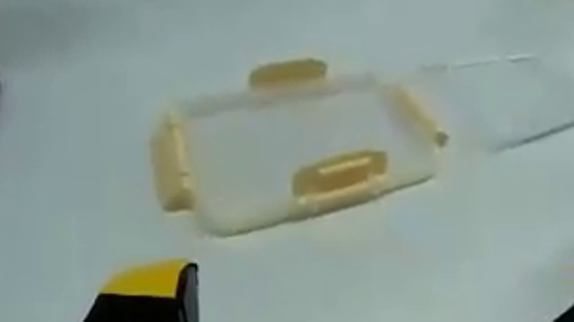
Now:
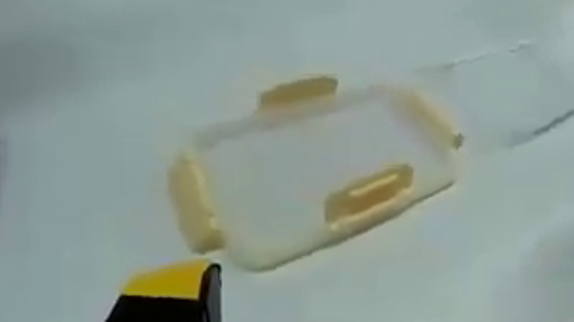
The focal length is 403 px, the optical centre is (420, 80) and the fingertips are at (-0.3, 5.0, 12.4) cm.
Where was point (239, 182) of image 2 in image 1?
[219, 150]
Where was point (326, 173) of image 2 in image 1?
[301, 151]
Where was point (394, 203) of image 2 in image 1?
[367, 188]
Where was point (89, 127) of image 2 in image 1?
[86, 87]
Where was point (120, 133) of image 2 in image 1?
[113, 95]
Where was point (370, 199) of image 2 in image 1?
[339, 180]
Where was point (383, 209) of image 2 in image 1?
[354, 192]
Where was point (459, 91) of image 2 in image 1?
[452, 92]
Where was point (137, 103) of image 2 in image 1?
[134, 69]
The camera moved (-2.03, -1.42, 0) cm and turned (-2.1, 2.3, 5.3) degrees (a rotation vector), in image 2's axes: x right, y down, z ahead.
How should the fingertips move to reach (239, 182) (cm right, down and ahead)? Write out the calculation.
Same point in image 1: (219, 150)
Lens distortion: too large to triangulate
Estimated depth ≈ 22.9 cm
Right of the camera ≈ -11.3 cm
Down from the camera ≈ 6.4 cm
From the fingertips = (right, down, depth) − fingertips = (-11.3, 6.4, 22.9) − (-0.3, 5.0, 12.4) = (-11.0, 1.4, 10.5) cm
Is that point where the fingertips would close? no
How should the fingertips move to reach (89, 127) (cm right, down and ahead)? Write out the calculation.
Same point in image 1: (86, 87)
Lens distortion: too large to triangulate
Estimated depth ≈ 22.0 cm
Right of the camera ≈ -24.3 cm
Down from the camera ≈ 3.5 cm
From the fingertips = (right, down, depth) − fingertips = (-24.3, 3.5, 22.0) − (-0.3, 5.0, 12.4) = (-24.0, -1.5, 9.6) cm
Is that point where the fingertips would close? no
